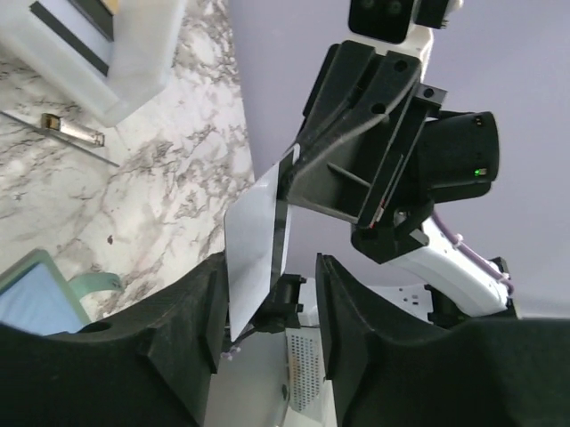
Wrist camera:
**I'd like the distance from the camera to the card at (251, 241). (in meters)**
Roughly 0.145 meters.

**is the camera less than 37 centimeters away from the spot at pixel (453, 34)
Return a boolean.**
false

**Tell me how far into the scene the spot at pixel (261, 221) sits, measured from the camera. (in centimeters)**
It's about 14.5 centimeters away.

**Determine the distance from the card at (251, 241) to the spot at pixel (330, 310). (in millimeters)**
roughly 50 millimeters

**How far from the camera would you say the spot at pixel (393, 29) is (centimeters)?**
22.1 centimeters from the camera.

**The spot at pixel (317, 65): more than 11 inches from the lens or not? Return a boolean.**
true

